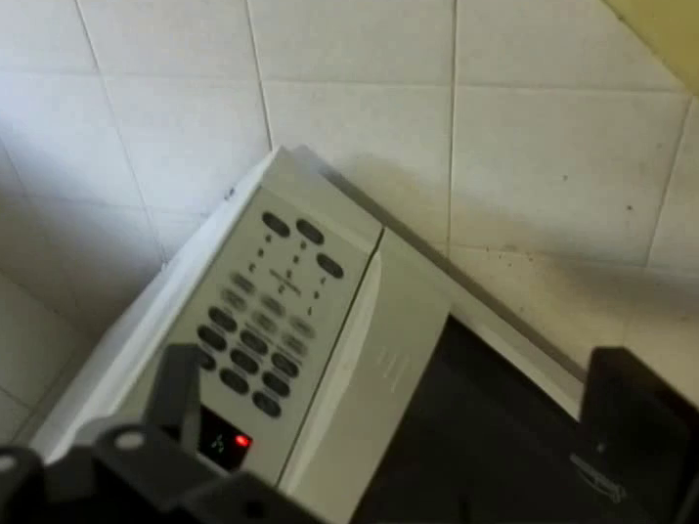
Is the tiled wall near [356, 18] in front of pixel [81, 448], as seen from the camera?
no
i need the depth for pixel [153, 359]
29.1 cm
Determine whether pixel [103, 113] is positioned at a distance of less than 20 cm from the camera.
no
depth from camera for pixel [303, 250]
37.6 cm
